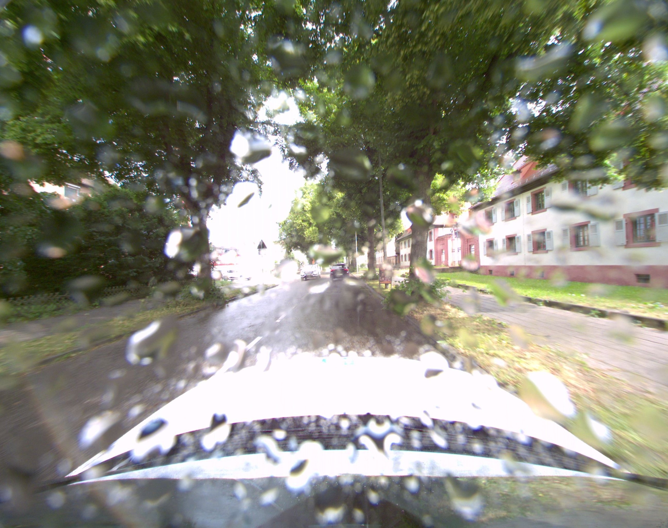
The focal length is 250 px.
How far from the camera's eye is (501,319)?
5786 millimetres

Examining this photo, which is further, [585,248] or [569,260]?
[569,260]

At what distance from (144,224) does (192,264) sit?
420cm

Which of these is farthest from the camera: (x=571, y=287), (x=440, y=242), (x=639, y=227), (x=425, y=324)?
(x=440, y=242)

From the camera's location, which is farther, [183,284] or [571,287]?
[183,284]

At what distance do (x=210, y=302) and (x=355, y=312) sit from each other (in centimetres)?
612

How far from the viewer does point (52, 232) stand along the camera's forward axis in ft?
38.2

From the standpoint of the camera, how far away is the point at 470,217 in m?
39.5

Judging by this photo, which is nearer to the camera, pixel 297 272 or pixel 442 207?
pixel 442 207

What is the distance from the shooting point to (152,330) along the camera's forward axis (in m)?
6.65

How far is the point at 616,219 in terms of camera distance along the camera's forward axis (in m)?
13.4

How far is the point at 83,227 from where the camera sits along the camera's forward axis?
1247 centimetres

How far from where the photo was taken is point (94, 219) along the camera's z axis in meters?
13.2

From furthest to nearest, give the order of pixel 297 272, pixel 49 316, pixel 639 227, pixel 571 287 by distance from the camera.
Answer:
pixel 297 272, pixel 639 227, pixel 571 287, pixel 49 316

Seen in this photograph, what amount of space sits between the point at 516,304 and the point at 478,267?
2148cm

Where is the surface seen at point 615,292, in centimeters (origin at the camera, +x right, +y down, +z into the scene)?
(966, 103, 871)

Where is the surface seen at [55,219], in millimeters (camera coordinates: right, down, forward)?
(-11423, -1722, 10081)

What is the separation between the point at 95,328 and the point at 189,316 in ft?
7.92

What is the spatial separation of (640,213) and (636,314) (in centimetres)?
1201

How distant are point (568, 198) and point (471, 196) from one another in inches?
426

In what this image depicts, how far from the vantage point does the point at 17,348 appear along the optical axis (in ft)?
15.8

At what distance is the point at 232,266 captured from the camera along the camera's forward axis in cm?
3788

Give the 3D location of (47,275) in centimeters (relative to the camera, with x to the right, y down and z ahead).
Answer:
(-1334, 57, 1145)
